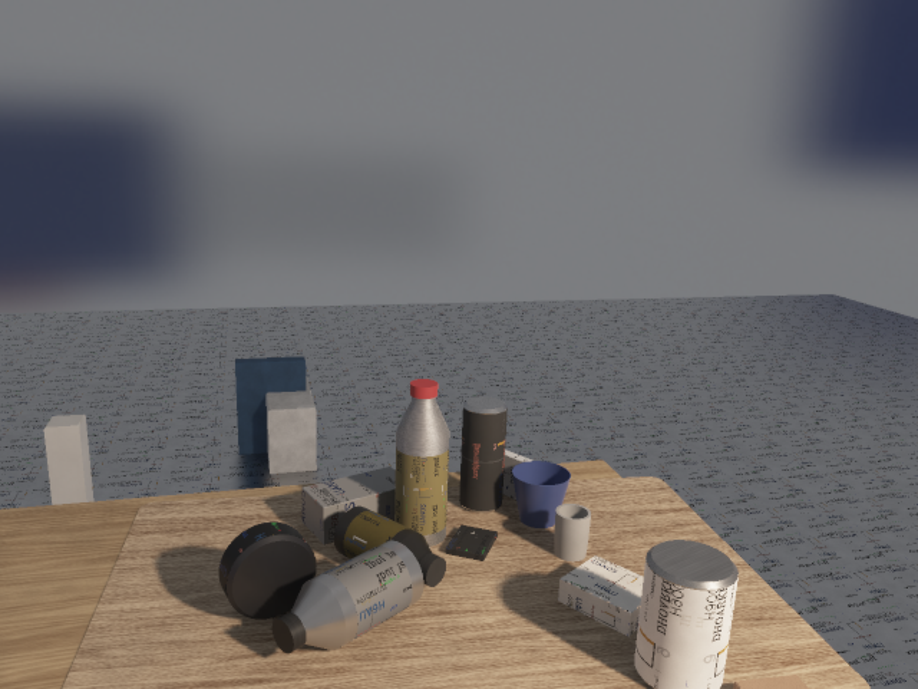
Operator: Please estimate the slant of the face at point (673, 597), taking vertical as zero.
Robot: 0°
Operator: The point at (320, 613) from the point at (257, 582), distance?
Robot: 82 millimetres
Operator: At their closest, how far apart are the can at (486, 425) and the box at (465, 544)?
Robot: 44 millimetres
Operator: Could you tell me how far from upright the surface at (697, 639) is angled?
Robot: 0°
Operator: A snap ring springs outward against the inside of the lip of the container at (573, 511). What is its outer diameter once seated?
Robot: 32 millimetres
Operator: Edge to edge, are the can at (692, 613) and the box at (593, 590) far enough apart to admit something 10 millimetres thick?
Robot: yes
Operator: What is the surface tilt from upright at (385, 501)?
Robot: 0°
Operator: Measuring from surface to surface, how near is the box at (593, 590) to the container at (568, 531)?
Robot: 31 millimetres
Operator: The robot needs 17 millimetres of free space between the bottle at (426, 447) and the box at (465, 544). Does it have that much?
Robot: no
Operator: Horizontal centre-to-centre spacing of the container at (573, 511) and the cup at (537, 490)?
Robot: 80 millimetres
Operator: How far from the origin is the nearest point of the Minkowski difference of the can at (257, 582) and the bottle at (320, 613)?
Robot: 18 millimetres
